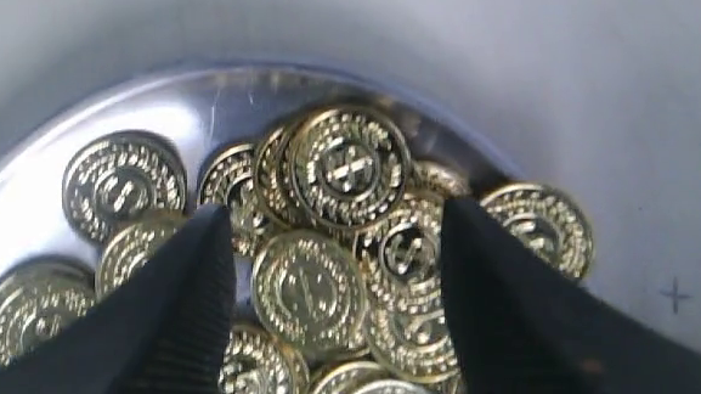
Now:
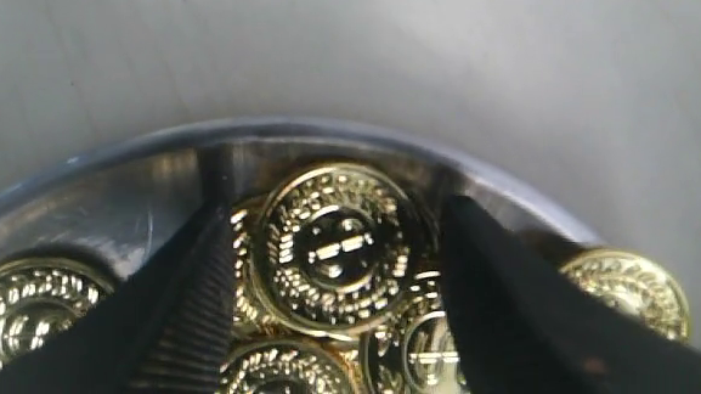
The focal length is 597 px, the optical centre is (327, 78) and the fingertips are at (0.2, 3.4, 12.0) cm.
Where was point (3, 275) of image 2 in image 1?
[108, 144]
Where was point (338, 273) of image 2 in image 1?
[349, 188]
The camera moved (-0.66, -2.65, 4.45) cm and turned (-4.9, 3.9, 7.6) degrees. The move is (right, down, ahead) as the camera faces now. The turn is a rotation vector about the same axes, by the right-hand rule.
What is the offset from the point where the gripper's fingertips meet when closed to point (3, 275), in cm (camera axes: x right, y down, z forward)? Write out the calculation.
In image 1: (108, 144)
Lens distortion: small
Without the rotation = (108, 144) rotated by (4.9, -3.9, -7.6) degrees = (70, 125)
Shift in y = 125 - 275 = -150 px
Pixels from centre = 125 - 78 = 47 px
Depth = (focal length · move down - pixels from centre · move ahead) / shift = (597 · (-2.65) - 47 · 4.45) / (-150) = (-1582.05 - 209.15) / (-150) = -1791.2 / (-150) = 11.9 cm
Right of the camera = (x - centre x) · depth / focal length = (3 - 327) · 11.9 / 597 = -6.5 cm
Down from the camera = (y - centre y) · depth / focal length = (275 - 78) · 11.9 / 597 = 3.9 cm
From the fingertips = (right, down, depth) - fingertips = (-6.5, 3.9, 11.9) - (0.2, 3.4, 12.0) = (-6.7, 0.5, -0.1) cm
Between the fingers? no
